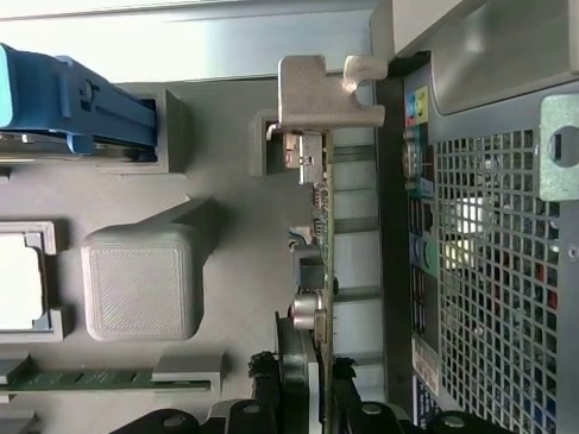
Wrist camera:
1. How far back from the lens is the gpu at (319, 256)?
153 mm
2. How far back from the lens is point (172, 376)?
238 mm
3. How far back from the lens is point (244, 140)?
252 mm
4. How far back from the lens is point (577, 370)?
118 mm
